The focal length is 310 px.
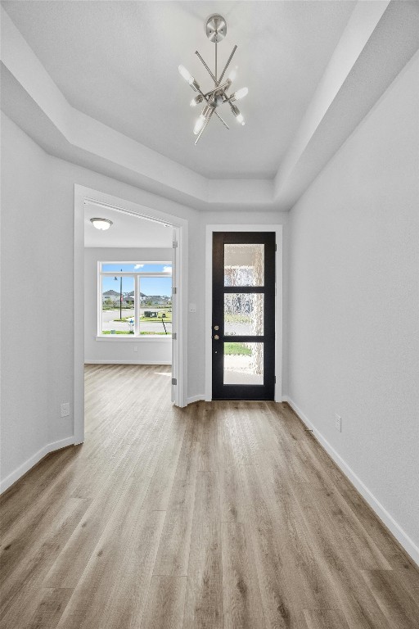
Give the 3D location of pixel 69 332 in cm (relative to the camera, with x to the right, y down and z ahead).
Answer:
(-131, 16, 292)

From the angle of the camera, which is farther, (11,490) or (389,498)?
(11,490)

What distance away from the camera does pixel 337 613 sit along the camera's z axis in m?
1.31

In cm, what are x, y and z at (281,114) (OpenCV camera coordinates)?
(60, -168, 263)

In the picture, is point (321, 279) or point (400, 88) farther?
point (321, 279)

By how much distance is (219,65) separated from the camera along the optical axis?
6.85 ft

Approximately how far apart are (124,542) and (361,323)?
198 cm

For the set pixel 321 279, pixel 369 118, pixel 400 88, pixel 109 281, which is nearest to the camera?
pixel 400 88

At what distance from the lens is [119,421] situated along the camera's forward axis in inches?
140

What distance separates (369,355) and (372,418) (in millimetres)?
405

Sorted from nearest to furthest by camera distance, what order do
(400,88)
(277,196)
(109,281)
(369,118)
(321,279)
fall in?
(400,88)
(369,118)
(321,279)
(277,196)
(109,281)

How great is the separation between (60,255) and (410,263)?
2711mm

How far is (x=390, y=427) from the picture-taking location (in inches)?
71.9

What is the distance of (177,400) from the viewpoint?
4070 mm

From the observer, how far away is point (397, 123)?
5.82 feet

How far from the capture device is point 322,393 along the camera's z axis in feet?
9.69

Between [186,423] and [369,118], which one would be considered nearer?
[369,118]

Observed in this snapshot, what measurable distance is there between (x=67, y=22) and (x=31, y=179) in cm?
113

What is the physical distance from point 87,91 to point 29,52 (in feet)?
1.53

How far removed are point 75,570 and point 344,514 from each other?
154 cm

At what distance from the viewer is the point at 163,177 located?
11.1 ft

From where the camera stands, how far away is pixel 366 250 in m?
2.12

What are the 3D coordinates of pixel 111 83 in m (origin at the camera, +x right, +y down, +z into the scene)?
(-0.71, -1.67, 2.27)
